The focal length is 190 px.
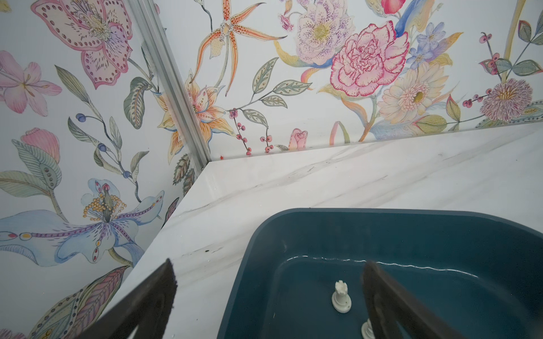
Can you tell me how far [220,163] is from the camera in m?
0.499

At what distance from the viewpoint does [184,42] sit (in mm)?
433

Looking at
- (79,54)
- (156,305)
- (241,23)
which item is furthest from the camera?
(241,23)

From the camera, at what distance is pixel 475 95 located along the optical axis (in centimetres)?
41.9

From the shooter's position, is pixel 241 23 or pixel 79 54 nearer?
pixel 79 54

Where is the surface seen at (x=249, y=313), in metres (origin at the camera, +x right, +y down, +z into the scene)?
(-0.018, 0.123, 0.168)

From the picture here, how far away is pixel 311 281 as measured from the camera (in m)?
0.213

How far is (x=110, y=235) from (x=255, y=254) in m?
0.271

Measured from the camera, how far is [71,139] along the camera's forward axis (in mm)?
270

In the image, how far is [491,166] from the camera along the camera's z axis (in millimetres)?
306

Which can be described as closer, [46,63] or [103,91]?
[46,63]

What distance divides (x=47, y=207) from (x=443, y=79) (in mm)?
716

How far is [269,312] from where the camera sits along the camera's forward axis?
0.195m

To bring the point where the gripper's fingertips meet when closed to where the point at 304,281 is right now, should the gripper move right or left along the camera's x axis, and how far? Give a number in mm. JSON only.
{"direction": "right", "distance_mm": 40}

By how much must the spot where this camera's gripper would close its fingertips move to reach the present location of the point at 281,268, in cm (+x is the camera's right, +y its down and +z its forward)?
(1.5, 6.6, 13.4)

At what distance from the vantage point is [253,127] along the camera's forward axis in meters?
0.512

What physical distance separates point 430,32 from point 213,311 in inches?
22.81

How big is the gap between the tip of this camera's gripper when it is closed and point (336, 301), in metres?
0.139

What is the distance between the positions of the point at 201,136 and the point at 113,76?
0.746ft

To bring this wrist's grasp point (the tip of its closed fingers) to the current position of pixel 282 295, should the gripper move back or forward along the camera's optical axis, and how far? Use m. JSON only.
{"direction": "forward", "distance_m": 0.114}

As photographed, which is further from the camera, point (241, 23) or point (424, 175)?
point (241, 23)

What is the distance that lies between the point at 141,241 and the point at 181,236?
11.3 cm

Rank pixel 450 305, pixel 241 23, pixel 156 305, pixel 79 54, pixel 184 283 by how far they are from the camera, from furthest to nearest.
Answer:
pixel 241 23
pixel 79 54
pixel 184 283
pixel 450 305
pixel 156 305

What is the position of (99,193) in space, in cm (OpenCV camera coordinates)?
(-26.7, 4.2, 30.0)

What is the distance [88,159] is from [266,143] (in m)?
0.363

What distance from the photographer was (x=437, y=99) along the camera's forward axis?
43.1 cm

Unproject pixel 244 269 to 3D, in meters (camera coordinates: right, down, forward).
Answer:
(-0.022, 0.087, 0.170)
